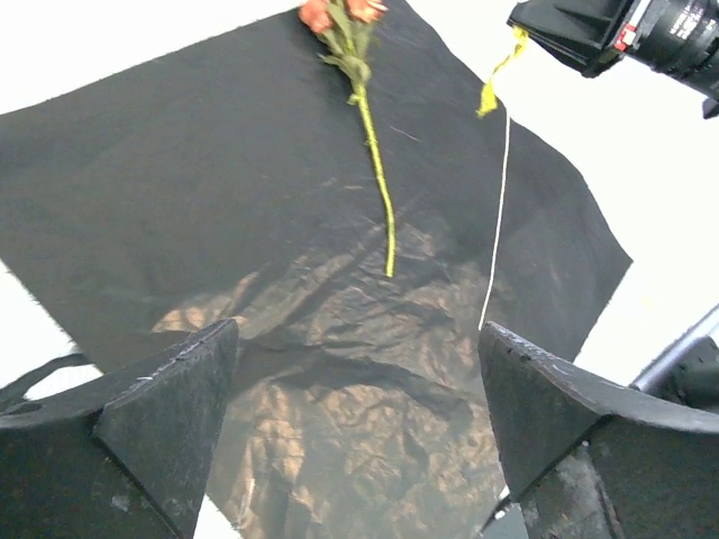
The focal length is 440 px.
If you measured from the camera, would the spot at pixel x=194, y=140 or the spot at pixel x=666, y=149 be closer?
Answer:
the spot at pixel x=194, y=140
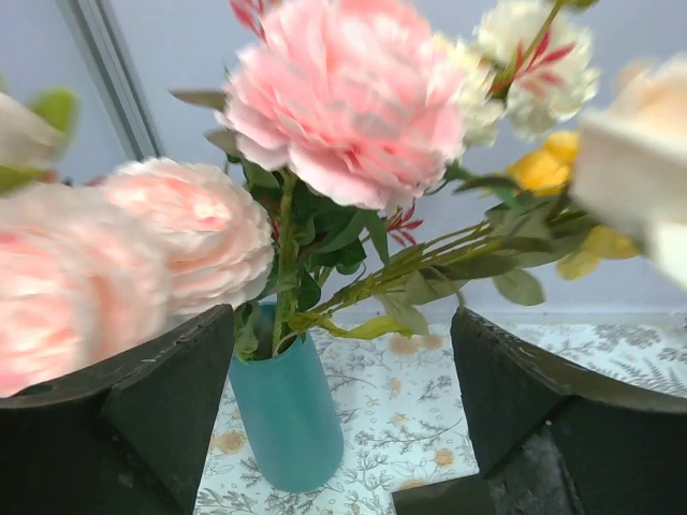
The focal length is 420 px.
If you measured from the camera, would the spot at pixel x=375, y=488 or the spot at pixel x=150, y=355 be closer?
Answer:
the spot at pixel x=150, y=355
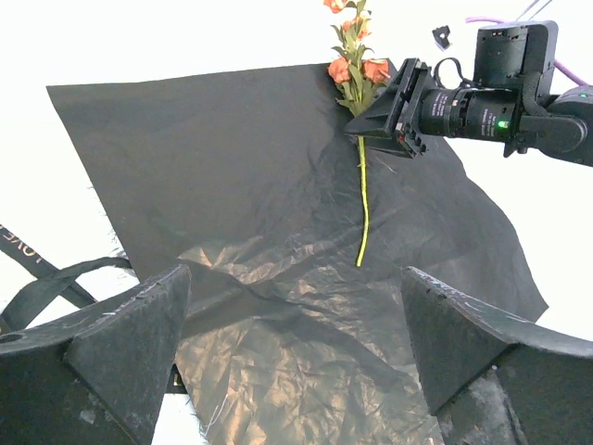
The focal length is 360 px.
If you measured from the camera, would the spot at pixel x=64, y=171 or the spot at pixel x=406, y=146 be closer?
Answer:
the spot at pixel x=64, y=171
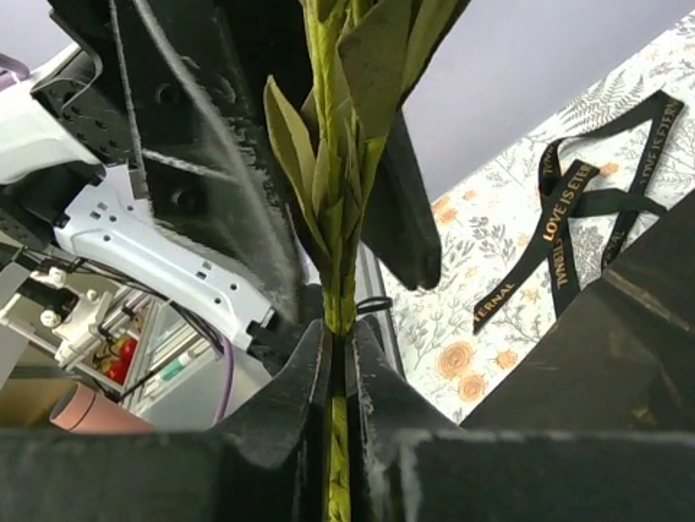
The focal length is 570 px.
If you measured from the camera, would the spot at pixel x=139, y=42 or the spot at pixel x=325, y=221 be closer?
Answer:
the spot at pixel x=325, y=221
